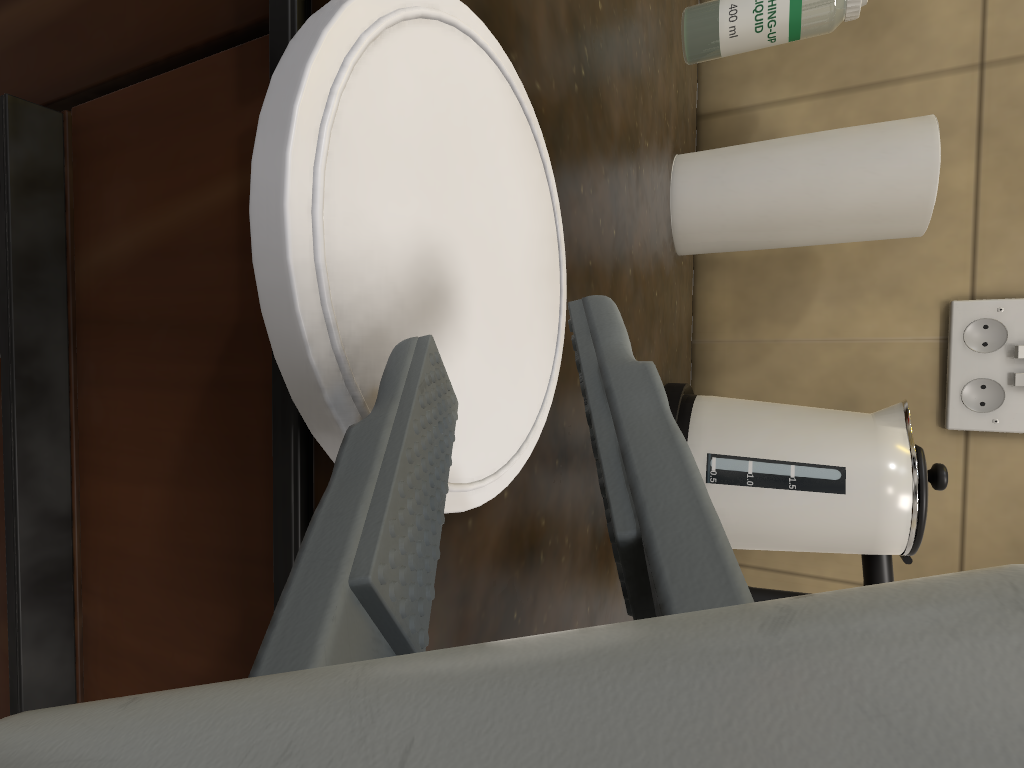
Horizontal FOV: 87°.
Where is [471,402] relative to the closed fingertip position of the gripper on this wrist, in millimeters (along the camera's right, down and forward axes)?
(-14, 21, 44)

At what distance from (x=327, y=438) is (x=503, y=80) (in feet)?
0.497

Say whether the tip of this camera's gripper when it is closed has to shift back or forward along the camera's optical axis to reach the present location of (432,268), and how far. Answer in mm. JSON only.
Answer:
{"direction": "forward", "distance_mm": 21}

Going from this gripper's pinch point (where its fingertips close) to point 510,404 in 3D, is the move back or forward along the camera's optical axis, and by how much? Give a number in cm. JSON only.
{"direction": "forward", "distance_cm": 7.2}

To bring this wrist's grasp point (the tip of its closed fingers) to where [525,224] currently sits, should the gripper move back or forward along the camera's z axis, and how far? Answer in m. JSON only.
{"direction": "forward", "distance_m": 0.081}

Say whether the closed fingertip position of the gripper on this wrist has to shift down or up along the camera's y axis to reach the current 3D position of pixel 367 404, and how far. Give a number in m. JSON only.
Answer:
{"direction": "down", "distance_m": 0.020}

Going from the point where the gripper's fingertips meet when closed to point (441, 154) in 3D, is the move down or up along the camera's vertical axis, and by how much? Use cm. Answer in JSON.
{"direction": "up", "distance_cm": 5.8}

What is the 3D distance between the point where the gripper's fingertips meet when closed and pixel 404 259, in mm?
38

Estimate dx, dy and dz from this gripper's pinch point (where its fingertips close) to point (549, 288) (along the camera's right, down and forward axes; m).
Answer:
(0.018, -0.030, 0.106)

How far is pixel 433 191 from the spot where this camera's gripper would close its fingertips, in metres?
0.055

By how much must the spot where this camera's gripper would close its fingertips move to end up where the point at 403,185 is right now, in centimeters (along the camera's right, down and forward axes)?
(-3.0, -4.2, 0.7)

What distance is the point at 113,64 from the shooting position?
0.863 feet

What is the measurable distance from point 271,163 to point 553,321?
0.513ft

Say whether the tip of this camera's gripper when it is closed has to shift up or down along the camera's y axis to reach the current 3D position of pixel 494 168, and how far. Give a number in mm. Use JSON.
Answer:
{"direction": "up", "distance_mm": 66}

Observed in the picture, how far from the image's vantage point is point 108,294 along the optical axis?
27.1 cm

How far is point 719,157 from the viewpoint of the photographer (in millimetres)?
560

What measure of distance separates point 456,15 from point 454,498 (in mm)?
158

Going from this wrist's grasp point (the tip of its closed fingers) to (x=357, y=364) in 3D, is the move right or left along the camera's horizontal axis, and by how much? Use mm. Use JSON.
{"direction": "left", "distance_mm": 39}

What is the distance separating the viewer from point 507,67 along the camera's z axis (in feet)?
0.683

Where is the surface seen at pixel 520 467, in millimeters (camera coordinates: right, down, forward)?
(4, 35, 228)
